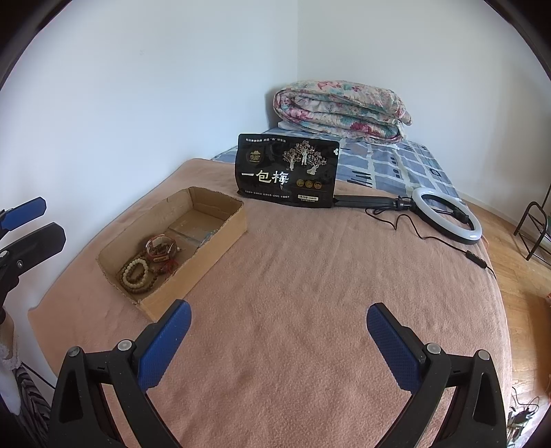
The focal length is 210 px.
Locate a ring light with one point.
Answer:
(448, 215)

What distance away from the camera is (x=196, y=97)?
0.59 m

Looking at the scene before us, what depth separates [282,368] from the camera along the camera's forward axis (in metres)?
0.22

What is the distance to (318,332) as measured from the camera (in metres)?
0.26

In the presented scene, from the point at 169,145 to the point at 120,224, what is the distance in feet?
1.01

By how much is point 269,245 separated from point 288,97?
3.178ft

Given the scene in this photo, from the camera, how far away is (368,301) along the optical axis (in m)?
0.29

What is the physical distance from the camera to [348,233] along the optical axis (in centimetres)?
40.9

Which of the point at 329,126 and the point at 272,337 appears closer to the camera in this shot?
the point at 272,337

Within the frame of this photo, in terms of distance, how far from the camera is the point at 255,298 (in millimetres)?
299

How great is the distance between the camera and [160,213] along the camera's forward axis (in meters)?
0.39

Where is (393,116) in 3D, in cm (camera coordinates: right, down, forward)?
(58.4, -61.4, 81.3)

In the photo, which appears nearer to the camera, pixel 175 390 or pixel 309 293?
pixel 175 390

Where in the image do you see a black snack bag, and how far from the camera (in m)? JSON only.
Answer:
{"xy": [288, 172], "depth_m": 0.465}

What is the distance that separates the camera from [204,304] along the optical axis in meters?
0.29

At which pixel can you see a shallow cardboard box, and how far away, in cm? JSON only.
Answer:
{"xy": [220, 241], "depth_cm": 33.8}

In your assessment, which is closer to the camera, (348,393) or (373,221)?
(348,393)

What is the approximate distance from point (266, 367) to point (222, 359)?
0.184 feet

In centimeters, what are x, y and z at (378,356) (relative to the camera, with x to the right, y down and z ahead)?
(13.4, 15.4, 22.5)

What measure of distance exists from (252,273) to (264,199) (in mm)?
223
